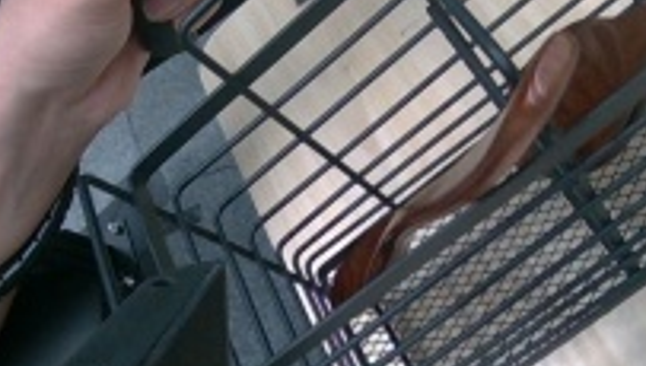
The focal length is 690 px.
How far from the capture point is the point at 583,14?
0.288m

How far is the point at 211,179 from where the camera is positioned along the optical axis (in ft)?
4.289

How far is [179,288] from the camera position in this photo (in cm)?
9.3

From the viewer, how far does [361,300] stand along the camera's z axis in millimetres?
145

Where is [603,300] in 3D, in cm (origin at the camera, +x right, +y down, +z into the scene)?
(8.9, 3.7, 21.0)

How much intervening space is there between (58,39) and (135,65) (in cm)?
4.5

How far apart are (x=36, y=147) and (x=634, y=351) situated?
254 millimetres

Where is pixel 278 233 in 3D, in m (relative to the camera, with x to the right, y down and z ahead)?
(-0.021, 0.025, 0.340)

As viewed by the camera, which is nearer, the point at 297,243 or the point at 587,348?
the point at 587,348

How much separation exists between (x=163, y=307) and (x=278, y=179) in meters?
0.267

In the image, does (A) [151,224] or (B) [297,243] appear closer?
(A) [151,224]

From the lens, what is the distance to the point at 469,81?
0.310 metres

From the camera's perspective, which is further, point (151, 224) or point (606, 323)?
point (606, 323)

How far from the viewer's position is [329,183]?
0.334 meters

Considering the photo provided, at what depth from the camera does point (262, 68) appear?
0.633 ft

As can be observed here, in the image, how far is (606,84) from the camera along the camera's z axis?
18.1 cm

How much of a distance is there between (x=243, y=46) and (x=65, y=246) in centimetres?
14.8
